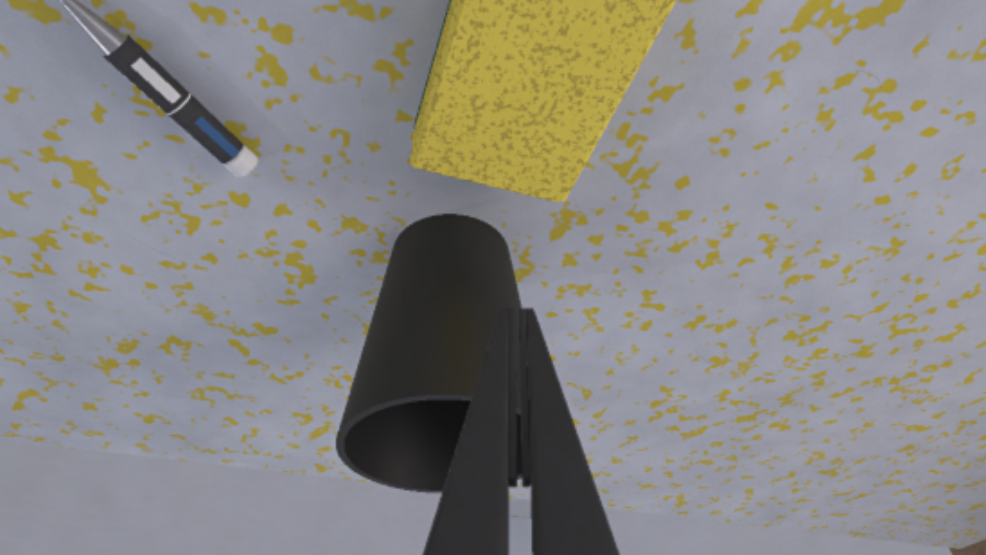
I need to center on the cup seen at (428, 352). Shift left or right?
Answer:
left
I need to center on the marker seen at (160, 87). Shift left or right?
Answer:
left
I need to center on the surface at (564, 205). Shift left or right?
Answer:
right
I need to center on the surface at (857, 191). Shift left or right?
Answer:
right
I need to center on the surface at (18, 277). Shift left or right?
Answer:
left
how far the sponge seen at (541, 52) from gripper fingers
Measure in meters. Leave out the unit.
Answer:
0.095
